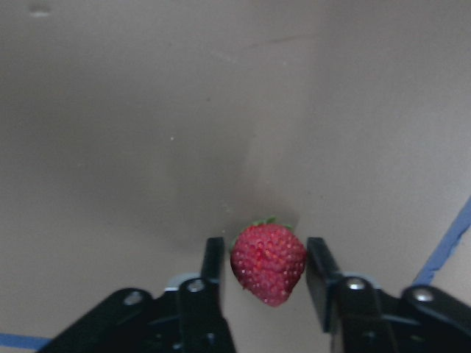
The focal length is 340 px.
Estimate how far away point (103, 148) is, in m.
0.132
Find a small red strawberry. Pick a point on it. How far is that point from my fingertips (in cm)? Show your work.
Where the fingertips would meet: pixel (266, 259), depth ≈ 15.9 cm
Small red strawberry: pixel (267, 254), depth ≈ 13.3 cm
Forward = object depth − fingertip depth = 13.3 − 15.9 = -2.6 cm
Right of the fingertips ≈ -0.1 cm
Down from the fingertips ≈ -0.8 cm
Distance = √(forward² + right² + down²) = √((-2.6)² + (-0.1)² + (-0.8)²) = 2.7 cm
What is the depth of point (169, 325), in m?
0.100
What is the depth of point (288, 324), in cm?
18.7
